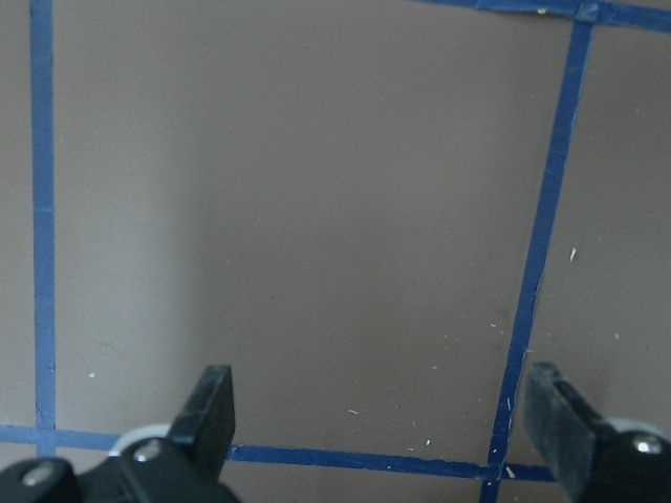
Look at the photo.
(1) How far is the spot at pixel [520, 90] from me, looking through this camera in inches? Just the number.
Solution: 9
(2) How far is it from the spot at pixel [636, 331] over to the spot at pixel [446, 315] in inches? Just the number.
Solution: 4
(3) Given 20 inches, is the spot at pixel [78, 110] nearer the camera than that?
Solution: Yes.
